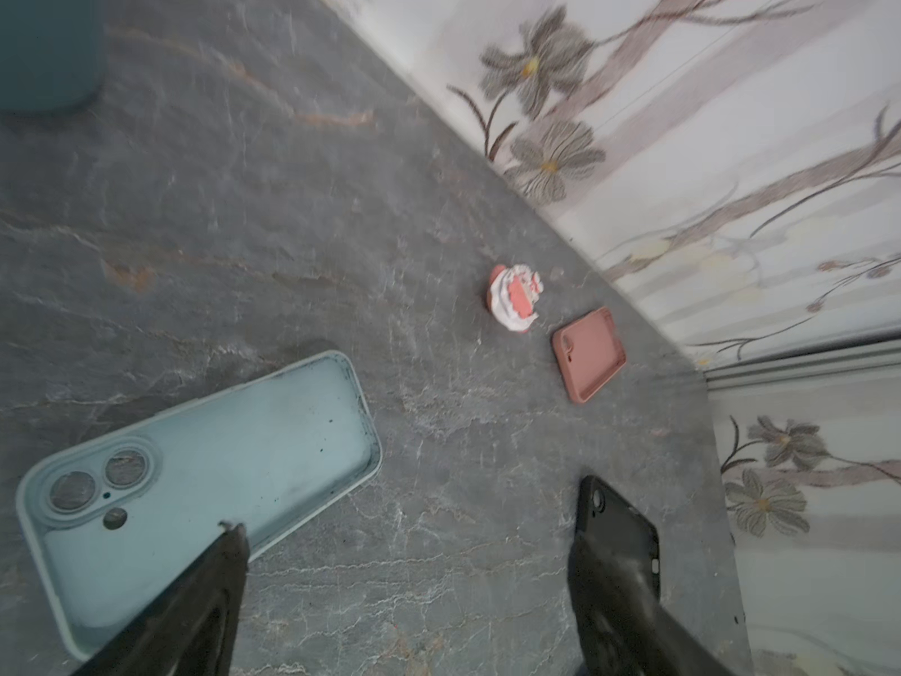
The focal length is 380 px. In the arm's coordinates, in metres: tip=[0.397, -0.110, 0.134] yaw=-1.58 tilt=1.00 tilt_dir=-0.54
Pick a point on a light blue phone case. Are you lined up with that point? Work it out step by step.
Light blue phone case: pixel (217, 462)
Spot straight below the gripper: (245, 517)
Error right in the picture ≈ -0.016 m
Error up in the picture ≈ 0.025 m
Picture right, in the arm's axes = (cos(yaw), sin(yaw)) = (cos(-1.58), sin(-1.58)) = (-0.009, -1.000)
Picture up, in the arm's axes = (-sin(yaw), cos(yaw)) = (1.000, -0.009)
Move = error right · picture right + error up · picture up = -0.016 · (-0.009, -1.000) + 0.025 · (1.000, -0.009) = (0.025, 0.016) m
Target = tip + move = (0.397, -0.110) + (0.025, 0.016) = (0.422, -0.094) m
Length of the move = √(0.025² + 0.016²) = 0.030 m
Lined up (within 0.02 m)? 0.030 ≥ 0.02, so no
